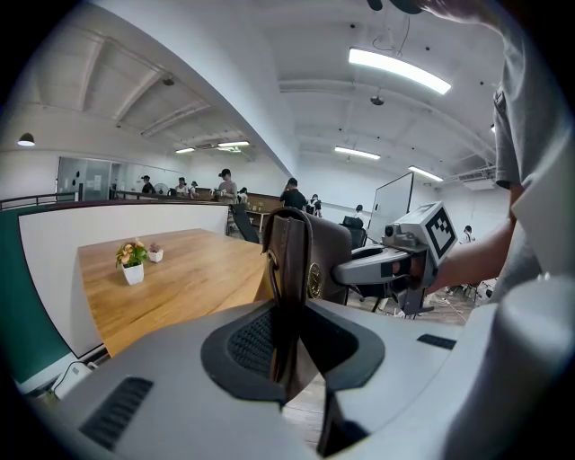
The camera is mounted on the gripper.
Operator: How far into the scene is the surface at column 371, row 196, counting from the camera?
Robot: 4.19 m
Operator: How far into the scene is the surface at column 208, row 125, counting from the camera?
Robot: 3.40 m
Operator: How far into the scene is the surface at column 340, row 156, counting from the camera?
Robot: 4.18 m
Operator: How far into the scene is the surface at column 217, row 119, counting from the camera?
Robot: 3.11 m
